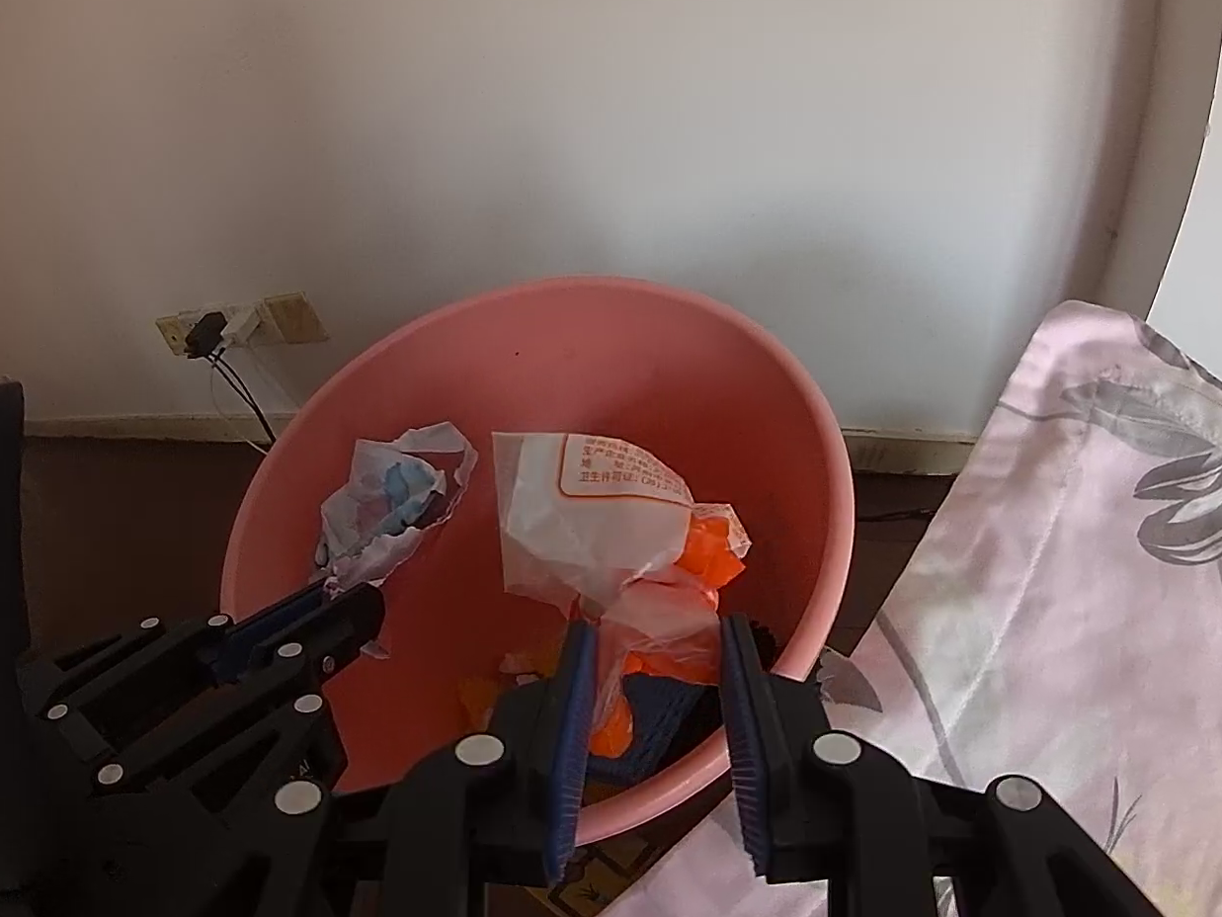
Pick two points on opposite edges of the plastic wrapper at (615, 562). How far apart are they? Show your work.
Real size: about 4.6 cm
Edges: (544, 601), (723, 505)
Size in pixels = sqrt((723 - 544)^2 + (601 - 505)^2) = 203 px
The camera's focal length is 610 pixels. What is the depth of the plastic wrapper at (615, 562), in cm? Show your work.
Distance = focal length * real size / size in pixels = 610 * 4.6 / 203 = 13.8 cm
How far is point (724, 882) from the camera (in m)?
0.13
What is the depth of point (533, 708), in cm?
9.3
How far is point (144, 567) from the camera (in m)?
0.90
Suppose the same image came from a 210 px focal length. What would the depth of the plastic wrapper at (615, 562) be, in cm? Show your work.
Distance = focal length * real size / size in pixels = 210 * 4.6 / 203 = 4.8 cm
